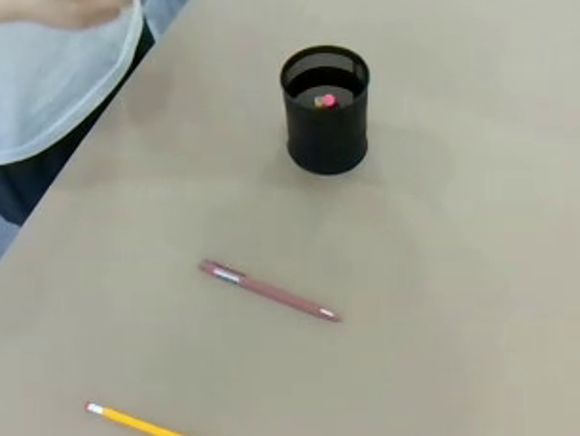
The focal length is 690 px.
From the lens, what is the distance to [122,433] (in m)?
0.564

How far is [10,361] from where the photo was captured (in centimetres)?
60.6

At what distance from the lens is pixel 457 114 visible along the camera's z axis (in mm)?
727

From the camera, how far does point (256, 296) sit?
24.72 inches

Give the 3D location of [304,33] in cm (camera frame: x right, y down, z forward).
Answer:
(2.0, -22.1, 80.5)

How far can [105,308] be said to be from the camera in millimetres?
630

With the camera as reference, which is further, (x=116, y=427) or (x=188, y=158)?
(x=188, y=158)

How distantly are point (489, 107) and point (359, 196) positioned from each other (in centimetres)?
19.0

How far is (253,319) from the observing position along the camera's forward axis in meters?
0.616

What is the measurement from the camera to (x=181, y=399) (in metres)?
0.578

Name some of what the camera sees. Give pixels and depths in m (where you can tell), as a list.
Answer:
- reddish-brown pen (268,289): 0.628 m
- black mesh pen holder (325,112)

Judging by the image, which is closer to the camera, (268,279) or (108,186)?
(268,279)

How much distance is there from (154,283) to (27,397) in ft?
0.530

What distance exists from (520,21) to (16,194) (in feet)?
2.449

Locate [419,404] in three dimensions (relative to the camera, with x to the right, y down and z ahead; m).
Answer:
(0.113, 0.156, 0.564)

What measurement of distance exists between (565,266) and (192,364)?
363mm

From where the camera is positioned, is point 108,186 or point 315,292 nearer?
point 315,292

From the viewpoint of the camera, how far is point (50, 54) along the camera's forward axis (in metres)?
0.827
